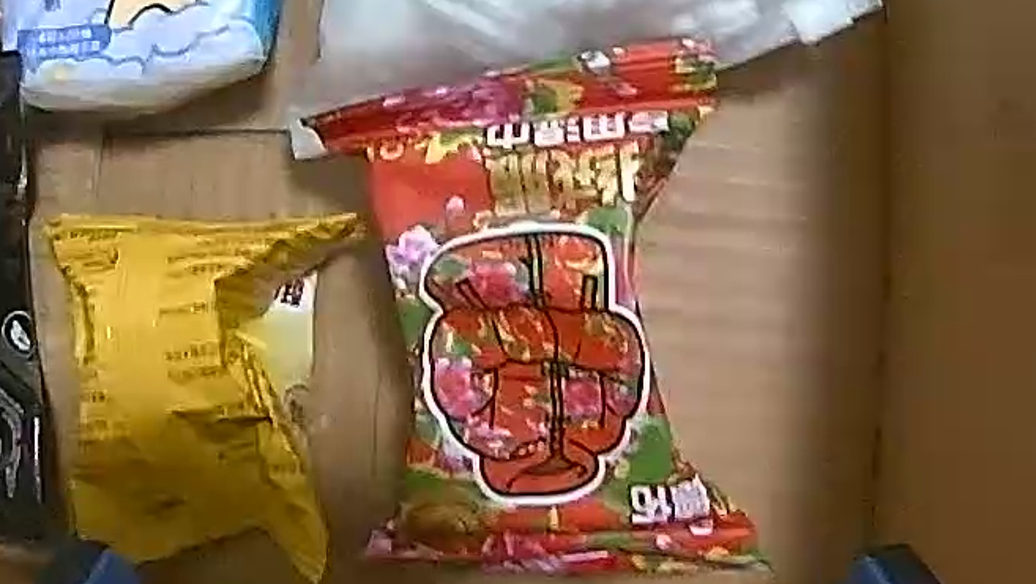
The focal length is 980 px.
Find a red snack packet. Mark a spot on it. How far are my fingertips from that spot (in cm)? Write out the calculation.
Where the fingertips would meet: at (491, 555), depth ~ 12.9 cm
Red snack packet: at (514, 188), depth ~ 18.4 cm
Ahead = object depth - fingertip depth = 18.4 - 12.9 = 5.5 cm
Right of the fingertips ~ 0.5 cm
Down from the fingertips ~ -5.5 cm
Total distance = sqrt(ahead**2 + right**2 + down**2) = sqrt(5.5**2 + 0.5**2 + (-5.5)**2) = 7.8 cm
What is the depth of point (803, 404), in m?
0.212
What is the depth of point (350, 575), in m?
0.224
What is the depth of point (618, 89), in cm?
18.4
